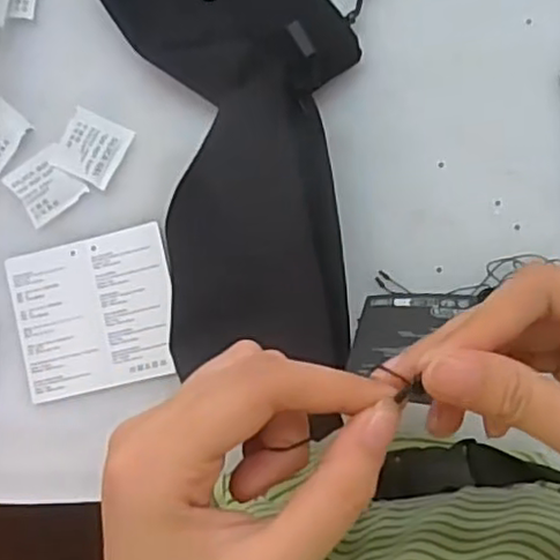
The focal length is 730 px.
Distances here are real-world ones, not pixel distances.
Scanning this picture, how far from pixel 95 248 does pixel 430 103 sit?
216 millimetres

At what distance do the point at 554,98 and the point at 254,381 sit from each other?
11.50 inches

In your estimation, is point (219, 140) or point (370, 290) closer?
point (219, 140)

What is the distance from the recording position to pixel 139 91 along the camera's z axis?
438 millimetres

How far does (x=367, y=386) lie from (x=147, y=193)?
0.266 meters

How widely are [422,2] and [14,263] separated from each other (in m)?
0.288

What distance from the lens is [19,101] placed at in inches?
17.75

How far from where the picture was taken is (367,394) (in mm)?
213

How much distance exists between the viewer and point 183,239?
0.367 m

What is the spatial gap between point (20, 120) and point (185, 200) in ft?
0.480

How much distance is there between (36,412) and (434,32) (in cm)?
32.8

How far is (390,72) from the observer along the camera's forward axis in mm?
418

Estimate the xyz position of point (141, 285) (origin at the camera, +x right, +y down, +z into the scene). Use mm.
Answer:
(-83, 3, 439)

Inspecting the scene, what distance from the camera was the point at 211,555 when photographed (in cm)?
20.0

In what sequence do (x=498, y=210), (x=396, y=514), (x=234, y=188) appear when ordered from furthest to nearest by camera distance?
(x=498, y=210) → (x=234, y=188) → (x=396, y=514)

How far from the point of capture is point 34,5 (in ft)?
1.465

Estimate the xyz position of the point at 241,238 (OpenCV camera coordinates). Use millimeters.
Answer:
(-18, -20, 344)

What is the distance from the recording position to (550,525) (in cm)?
29.7

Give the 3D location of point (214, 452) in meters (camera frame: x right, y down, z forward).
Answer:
(-0.018, 0.047, 0.200)

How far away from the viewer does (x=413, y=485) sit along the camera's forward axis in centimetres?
36.2

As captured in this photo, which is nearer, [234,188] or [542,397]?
[542,397]

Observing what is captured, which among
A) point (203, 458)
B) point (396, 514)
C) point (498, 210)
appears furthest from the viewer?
point (498, 210)

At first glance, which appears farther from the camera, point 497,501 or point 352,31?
point 352,31
